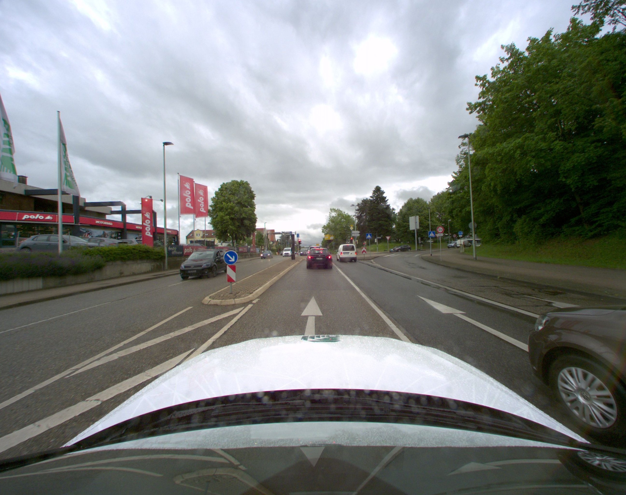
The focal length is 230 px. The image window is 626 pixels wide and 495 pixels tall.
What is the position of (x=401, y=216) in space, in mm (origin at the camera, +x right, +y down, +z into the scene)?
(24714, -8583, 68413)

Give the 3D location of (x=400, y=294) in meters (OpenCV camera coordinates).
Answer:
(2.63, 1.49, 7.37)

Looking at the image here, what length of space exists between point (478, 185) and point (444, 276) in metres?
15.5

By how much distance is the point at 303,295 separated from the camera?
23.5 ft

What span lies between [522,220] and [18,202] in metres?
53.2

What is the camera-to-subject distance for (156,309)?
6.05 m

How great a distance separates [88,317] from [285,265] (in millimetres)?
13010

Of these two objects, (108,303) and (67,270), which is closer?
(108,303)

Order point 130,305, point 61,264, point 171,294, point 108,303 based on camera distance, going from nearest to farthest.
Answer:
point 130,305 < point 108,303 < point 171,294 < point 61,264

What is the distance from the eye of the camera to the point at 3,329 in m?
4.99

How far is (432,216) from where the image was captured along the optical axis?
220ft

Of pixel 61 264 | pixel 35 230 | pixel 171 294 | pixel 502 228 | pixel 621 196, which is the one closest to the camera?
pixel 171 294

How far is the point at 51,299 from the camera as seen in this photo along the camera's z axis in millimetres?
8694

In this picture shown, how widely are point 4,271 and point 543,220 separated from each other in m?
32.3

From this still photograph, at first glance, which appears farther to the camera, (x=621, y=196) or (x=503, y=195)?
(x=503, y=195)

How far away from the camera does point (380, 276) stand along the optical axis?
1194 cm

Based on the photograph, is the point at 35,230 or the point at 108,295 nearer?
the point at 108,295

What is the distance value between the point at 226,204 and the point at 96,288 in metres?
41.8

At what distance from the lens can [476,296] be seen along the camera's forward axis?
6872mm

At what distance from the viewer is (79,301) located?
7.79 m

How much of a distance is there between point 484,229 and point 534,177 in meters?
13.5

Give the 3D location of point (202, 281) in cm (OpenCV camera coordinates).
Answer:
(-543, 168, 1112)

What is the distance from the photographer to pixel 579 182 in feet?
50.0
